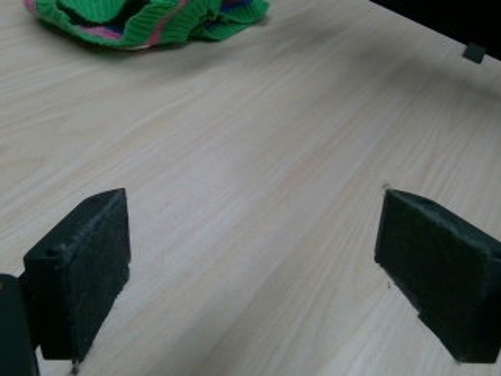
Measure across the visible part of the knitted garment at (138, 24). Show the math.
True size ≈ 17.4 cm
Endpoints: (54, 24), (251, 24)
Apparent size = 251 − 54 = 197 px
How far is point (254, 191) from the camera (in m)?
0.196
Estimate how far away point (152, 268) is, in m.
0.155
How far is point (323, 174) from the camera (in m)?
0.215
